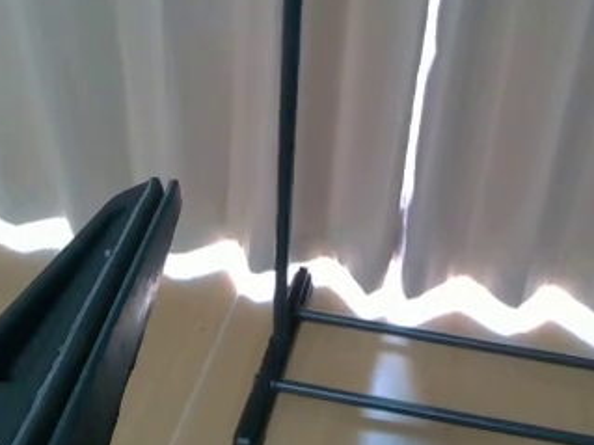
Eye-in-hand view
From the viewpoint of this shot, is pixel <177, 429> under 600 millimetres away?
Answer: No
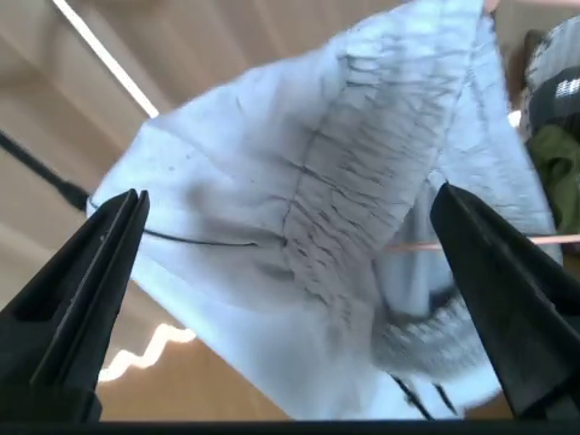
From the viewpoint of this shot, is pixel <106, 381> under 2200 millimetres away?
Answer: Yes
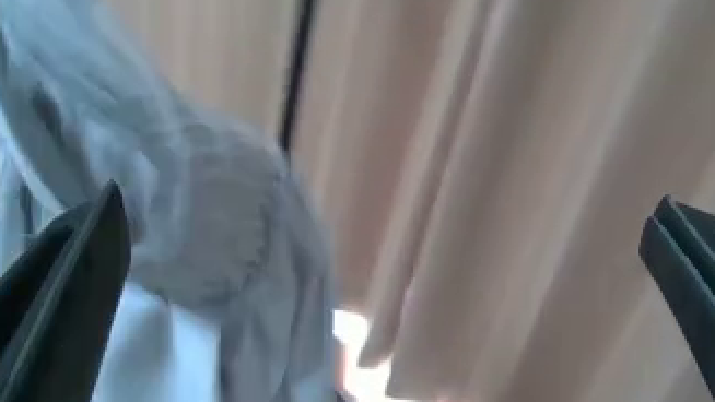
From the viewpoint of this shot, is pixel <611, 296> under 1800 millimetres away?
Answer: Yes
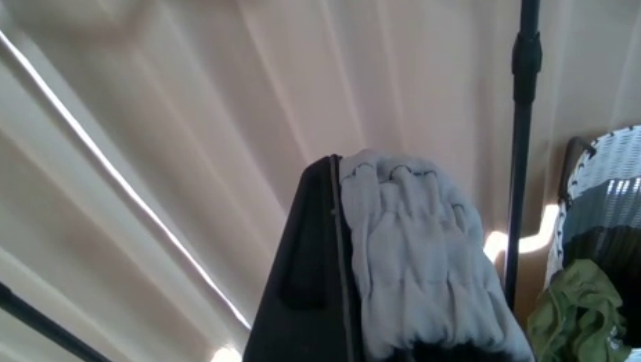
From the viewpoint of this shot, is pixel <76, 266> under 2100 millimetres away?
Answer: Yes
